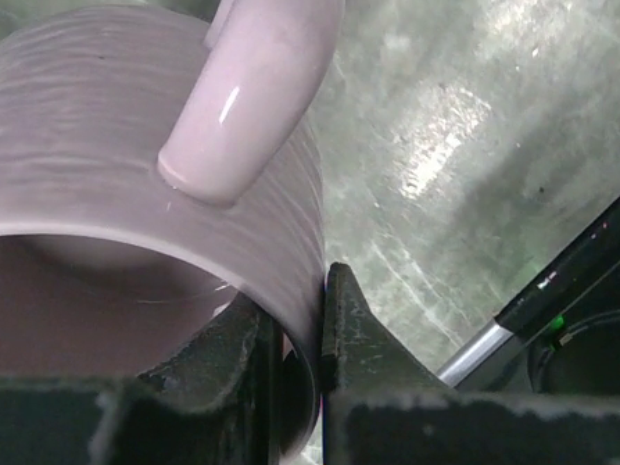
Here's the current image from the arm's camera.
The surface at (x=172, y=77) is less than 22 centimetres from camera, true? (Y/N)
Y
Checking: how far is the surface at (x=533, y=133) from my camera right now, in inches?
Approximately 8.2 inches
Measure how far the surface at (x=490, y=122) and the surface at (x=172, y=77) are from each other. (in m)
Approximately 0.125 metres
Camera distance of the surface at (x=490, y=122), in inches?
Approximately 8.1 inches
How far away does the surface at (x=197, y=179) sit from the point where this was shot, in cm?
Approximately 10.0 centimetres
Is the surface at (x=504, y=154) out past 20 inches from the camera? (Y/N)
N
